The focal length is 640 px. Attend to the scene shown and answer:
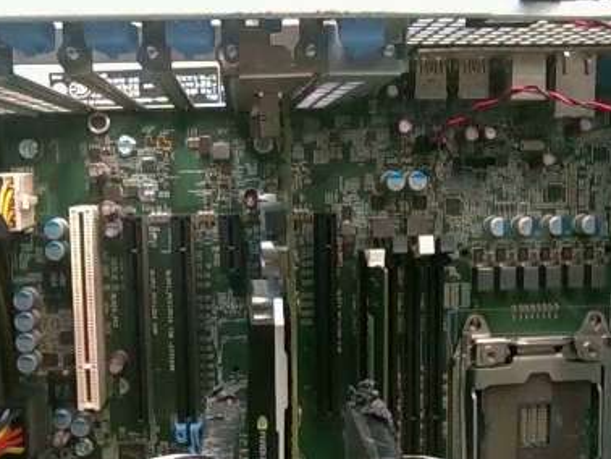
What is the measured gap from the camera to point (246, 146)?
0.273m

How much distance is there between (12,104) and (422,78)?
15.8 centimetres

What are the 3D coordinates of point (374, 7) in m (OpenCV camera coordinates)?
(0.013, -0.044, 0.125)

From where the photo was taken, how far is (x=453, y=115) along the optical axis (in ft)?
0.917

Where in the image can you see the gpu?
(269, 425)

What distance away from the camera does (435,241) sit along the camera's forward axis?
269 millimetres

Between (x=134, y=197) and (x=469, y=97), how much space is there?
0.480ft

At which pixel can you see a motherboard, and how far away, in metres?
[361,231], 0.282 metres

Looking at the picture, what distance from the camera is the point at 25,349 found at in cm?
26.2

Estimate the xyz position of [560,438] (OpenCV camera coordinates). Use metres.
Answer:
(0.116, 0.096, 0.298)

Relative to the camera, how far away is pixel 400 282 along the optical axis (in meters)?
0.281

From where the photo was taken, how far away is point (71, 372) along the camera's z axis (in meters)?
0.272

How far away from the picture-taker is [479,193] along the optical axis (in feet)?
0.937

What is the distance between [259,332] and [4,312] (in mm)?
125

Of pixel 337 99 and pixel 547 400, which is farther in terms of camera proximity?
pixel 547 400

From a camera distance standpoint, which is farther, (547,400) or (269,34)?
(547,400)

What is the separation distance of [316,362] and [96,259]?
0.346 feet

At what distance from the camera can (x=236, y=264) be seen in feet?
0.884

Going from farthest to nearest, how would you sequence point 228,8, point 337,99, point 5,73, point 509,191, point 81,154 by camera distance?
point 509,191 → point 81,154 → point 337,99 → point 5,73 → point 228,8
